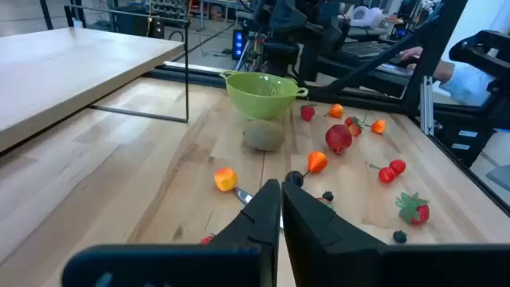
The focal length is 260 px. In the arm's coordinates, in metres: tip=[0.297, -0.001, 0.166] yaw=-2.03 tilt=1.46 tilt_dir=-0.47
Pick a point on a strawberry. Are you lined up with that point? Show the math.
Strawberry: pixel (415, 211)
Where the gripper would land if lowered straight down: below the image
Gap right in the image: about 0.210 m
Gap up in the image: about 0.169 m
Image right, in the arm's axes = (cos(yaw), sin(yaw)) = (cos(-2.03), sin(-2.03)) = (-0.443, -0.896)
Image up, in the arm's axes = (-sin(yaw), cos(yaw)) = (0.896, -0.443)
Move = gap right * image right + gap up * image up = 0.210 * (-0.443, -0.896) + 0.169 * (0.896, -0.443) = (0.058, -0.263) m
New position = tip + move = (0.297, -0.001) + (0.058, -0.263) = (0.355, -0.264) m
Distance to move = sqrt(0.058^2 + (-0.263)^2) = 0.269 m
Lined up (within 0.02 m)? 0.269 >= 0.02, so no
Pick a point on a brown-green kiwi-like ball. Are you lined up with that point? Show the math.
Brown-green kiwi-like ball: pixel (263, 134)
Where the gripper would land if lowered straight down: below the image
Gap right in the image: about 0.012 m
Gap up in the image: about 0.301 m
Image right, in the arm's axes = (cos(yaw), sin(yaw)) = (cos(-2.03), sin(-2.03)) = (-0.443, -0.896)
Image up, in the arm's axes = (-sin(yaw), cos(yaw)) = (0.896, -0.443)
Move = gap right * image right + gap up * image up = 0.012 * (-0.443, -0.896) + 0.301 * (0.896, -0.443) = (0.264, -0.144) m
New position = tip + move = (0.297, -0.001) + (0.264, -0.144) = (0.561, -0.145) m
Distance to move = sqrt(0.264^2 + (-0.144)^2) = 0.301 m
Lined up (within 0.02 m)? 0.301 >= 0.02, so no
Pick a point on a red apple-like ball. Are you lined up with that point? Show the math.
Red apple-like ball: pixel (339, 136)
Where the gripper would land if lowered straight down: below the image
Gap right in the image: about 0.146 m
Gap up in the image: about 0.327 m
Image right, in the arm's axes = (cos(yaw), sin(yaw)) = (cos(-2.03), sin(-2.03)) = (-0.443, -0.896)
Image up, in the arm's axes = (-sin(yaw), cos(yaw)) = (0.896, -0.443)
Move = gap right * image right + gap up * image up = 0.146 * (-0.443, -0.896) + 0.327 * (0.896, -0.443) = (0.228, -0.276) m
New position = tip + move = (0.297, -0.001) + (0.228, -0.276) = (0.525, -0.277) m
Distance to move = sqrt(0.228^2 + (-0.276)^2) = 0.358 m
Lined up (within 0.02 m)? 0.358 >= 0.02, so no
